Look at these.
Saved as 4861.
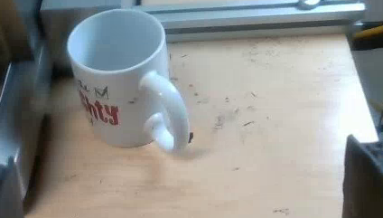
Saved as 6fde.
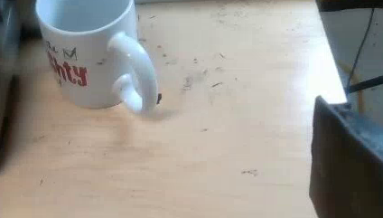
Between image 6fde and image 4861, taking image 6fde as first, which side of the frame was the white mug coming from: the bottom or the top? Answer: the top
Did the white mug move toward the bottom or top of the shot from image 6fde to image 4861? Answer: bottom
